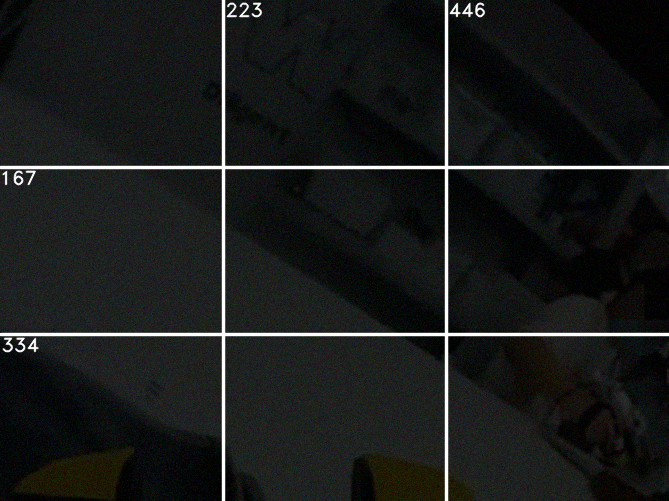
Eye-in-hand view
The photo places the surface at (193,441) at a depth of 28.2 cm.
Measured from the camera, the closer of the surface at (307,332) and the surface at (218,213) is the surface at (307,332).
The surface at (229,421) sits 38.6 cm from the camera.
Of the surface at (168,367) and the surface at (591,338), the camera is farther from the surface at (591,338).
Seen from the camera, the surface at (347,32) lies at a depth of 242.4 cm.
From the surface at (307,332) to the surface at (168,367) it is 31.6 cm.
